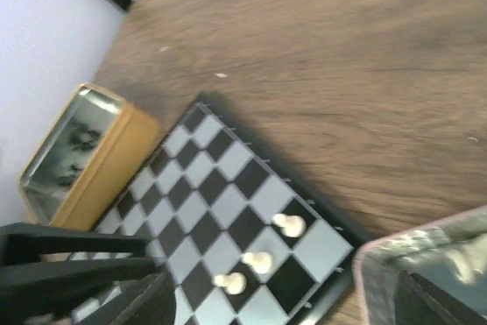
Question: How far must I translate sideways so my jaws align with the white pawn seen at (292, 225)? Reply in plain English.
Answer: From here, 0.3 inches right.

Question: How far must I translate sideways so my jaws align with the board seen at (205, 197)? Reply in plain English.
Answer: From here, 2.9 inches left.

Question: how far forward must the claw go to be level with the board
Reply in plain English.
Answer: 8.2 inches forward.

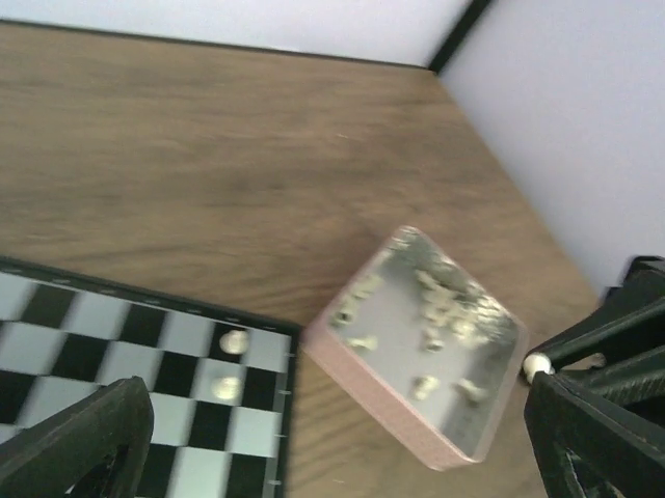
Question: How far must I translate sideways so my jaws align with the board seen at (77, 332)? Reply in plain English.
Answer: From here, 7.2 inches left.

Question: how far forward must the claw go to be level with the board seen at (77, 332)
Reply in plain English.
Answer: 6.4 inches forward.

